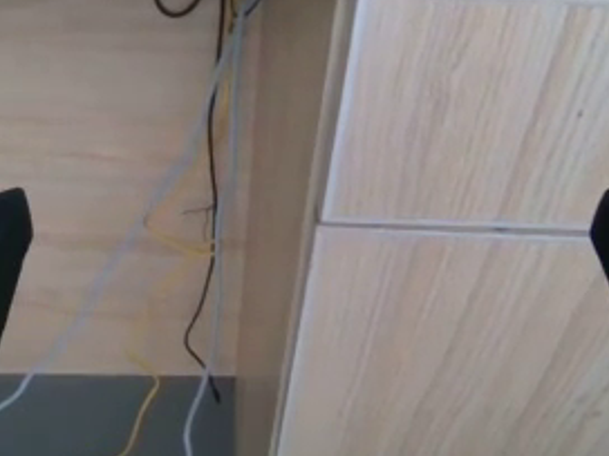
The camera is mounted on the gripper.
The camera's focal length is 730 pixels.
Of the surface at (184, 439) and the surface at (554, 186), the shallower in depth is the surface at (554, 186).
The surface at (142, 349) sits 122.9 centimetres from the camera.
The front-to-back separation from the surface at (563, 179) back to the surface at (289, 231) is 8.3 centimetres.
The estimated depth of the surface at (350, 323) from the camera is 43.0 centimetres.
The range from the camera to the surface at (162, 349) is 123.1 centimetres.
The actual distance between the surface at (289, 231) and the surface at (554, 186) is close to 15.4 centimetres.
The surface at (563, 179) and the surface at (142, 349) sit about 97.7 centimetres from each other.
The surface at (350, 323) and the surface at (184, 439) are 84.1 centimetres apart.
